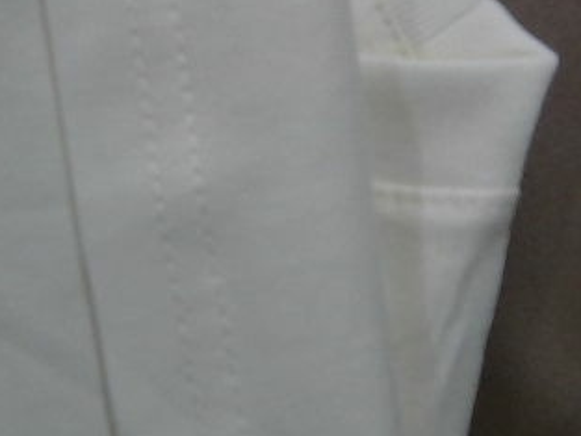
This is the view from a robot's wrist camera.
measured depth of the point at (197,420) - 0.127 metres
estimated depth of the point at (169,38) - 0.122 metres
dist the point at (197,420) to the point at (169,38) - 0.055 metres
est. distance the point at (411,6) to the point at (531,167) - 0.033 metres
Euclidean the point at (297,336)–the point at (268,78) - 0.037 metres
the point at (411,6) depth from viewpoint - 0.134 metres
